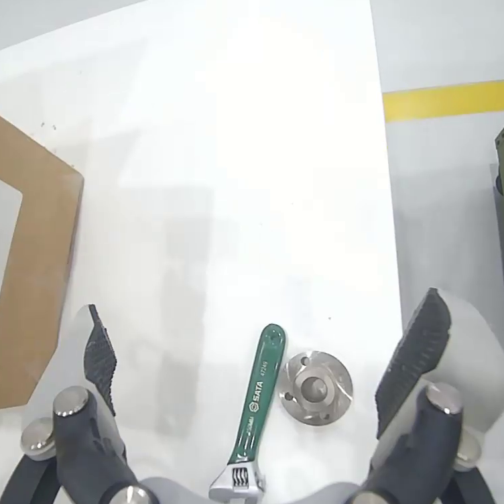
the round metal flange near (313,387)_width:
0.057 meters.
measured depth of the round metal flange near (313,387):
0.243 meters.
